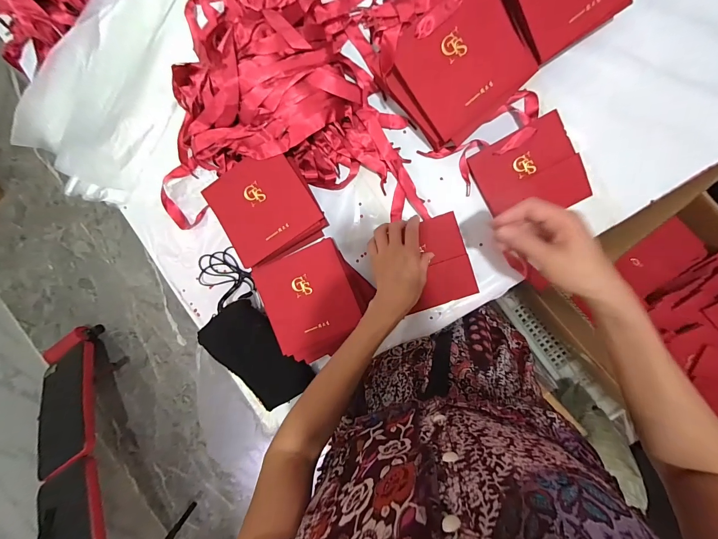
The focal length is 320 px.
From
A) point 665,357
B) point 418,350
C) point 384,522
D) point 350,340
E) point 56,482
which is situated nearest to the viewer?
point 384,522

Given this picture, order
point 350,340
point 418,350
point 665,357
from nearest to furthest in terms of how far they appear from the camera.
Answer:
point 665,357 < point 350,340 < point 418,350

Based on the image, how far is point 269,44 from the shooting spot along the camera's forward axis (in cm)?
44.1

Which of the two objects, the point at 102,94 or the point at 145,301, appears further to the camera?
the point at 145,301

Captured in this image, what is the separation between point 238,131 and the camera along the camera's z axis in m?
0.47

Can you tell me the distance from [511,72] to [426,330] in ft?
1.27

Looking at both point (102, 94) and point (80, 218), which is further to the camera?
point (80, 218)

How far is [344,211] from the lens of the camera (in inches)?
20.90

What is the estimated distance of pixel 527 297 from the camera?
3.042 ft

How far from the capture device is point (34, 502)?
1.21m

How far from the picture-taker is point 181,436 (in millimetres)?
1598

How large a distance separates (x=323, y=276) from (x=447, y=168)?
0.26 meters

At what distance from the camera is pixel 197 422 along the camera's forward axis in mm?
1621

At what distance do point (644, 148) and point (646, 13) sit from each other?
0.19m

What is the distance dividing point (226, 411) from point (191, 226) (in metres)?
1.48

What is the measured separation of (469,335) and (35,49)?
886 mm

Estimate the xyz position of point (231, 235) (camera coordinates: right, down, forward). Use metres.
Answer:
(-0.197, -0.053, 0.498)

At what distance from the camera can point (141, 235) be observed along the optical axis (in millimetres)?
579

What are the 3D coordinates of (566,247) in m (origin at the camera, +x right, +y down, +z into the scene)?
(0.209, -0.022, 0.324)

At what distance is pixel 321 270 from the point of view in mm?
483

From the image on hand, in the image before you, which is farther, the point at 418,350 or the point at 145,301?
the point at 145,301

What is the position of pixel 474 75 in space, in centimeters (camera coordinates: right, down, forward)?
(15.1, -25.3, 42.1)

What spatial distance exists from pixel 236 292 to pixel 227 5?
0.44 m
